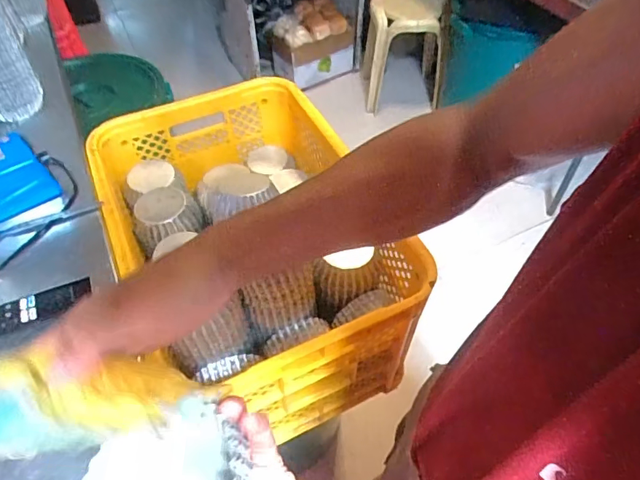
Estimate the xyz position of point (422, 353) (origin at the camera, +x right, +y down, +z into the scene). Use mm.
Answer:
(244, 270, 1108)

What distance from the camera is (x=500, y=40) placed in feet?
5.34

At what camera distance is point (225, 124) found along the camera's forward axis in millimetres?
858

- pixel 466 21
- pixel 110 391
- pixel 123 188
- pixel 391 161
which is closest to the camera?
pixel 110 391

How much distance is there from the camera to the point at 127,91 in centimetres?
140.4

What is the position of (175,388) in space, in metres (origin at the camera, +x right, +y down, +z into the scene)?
(-0.091, 0.094, 0.294)

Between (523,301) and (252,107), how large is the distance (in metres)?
0.70

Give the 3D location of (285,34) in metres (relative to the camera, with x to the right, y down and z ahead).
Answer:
(-0.162, -0.957, 2.180)

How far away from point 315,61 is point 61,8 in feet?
3.37

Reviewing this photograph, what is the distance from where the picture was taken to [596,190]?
0.23 m

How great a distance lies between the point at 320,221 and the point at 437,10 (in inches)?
70.71

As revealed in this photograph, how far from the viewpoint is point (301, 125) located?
33.11 inches

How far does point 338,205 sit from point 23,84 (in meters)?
0.67

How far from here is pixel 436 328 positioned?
1.02m

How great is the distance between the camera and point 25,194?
0.64m

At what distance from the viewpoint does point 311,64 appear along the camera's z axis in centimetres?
216.8

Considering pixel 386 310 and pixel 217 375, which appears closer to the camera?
pixel 386 310

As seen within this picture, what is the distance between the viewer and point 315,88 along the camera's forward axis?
2305 millimetres

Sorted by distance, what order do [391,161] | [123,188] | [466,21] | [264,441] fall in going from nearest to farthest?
[264,441] → [391,161] → [123,188] → [466,21]

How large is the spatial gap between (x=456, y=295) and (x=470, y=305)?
0.109 feet

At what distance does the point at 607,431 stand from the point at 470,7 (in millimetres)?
1694

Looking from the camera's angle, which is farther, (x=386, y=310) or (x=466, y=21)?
(x=466, y=21)

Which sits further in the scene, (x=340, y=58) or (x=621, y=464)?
(x=340, y=58)
